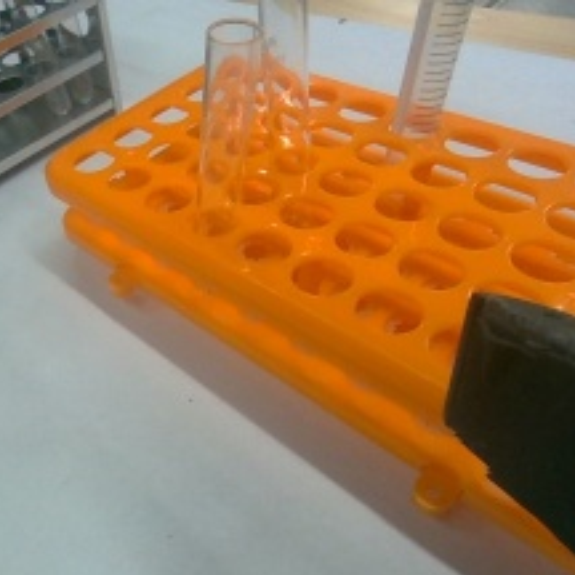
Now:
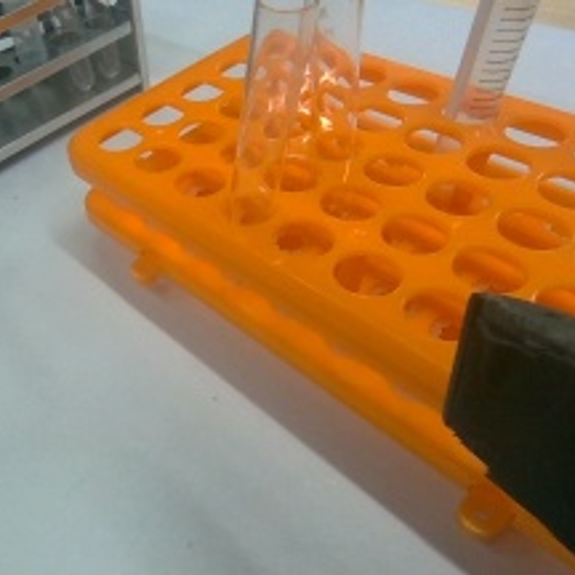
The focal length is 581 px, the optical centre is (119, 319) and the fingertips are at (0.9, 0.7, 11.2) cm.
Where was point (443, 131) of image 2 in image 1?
[390, 145]
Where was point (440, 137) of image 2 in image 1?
[388, 150]
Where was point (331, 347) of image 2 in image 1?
[295, 347]
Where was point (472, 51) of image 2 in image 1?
[412, 71]
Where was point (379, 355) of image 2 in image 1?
[337, 351]
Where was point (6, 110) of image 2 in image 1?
out of view
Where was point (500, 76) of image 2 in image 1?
[437, 94]
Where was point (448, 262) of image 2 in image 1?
[394, 263]
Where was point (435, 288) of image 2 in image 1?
[384, 288]
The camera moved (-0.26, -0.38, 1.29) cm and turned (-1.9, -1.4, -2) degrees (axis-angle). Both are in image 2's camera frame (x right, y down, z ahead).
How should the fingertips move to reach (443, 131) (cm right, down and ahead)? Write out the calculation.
Match in image 1: (390, 145)
Lens distortion: small
With the camera's turn undone = (390, 145) rotated by (1.9, 1.4, 2) degrees = (417, 132)
Shift in x = 417 − 443 = -26 px
Pixels from centre = 417 − 119 = 298 px
Depth = (focal length × move right − pixels from centre × move ahead) / shift = (581 × (-0.26) − 298 × 1.29) / (-26) = (-151.06 − 384.42) / (-26) = -535.48 / (-26) = 20.6 cm
Right of the camera = (x − centre x) × depth / focal length = (443 − 119) × 20.6 / 581 = 11.5 cm
Down from the camera = (y − centre y) × depth / focal length = (131 − 319) × 20.6 / 581 = -6.7 cm
Offset = (right, down, depth) − fingertips = (11.5, -6.7, 20.6) − (0.9, 0.7, 11.2) = (10.6, -7.4, 9.4) cm
Between the fingers? no
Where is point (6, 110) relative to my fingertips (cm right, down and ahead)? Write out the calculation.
Match in image 1: out of view, so can't triangulate
Depth ≈ 30.3 cm
Right of the camera = (x − centre x) × depth / focal length = (6 − 119) × 30.3 / 581 = -5.9 cm
Down from the camera = (y − centre y) × depth / focal length = (110 − 319) × 30.3 / 581 = -10.9 cm
Offset = (right, down, depth) − fingertips = (-5.9, -10.9, 30.3) − (0.9, 0.7, 11.2) = (-6.8, -11.6, 19.1) cm
Between the fingers? no
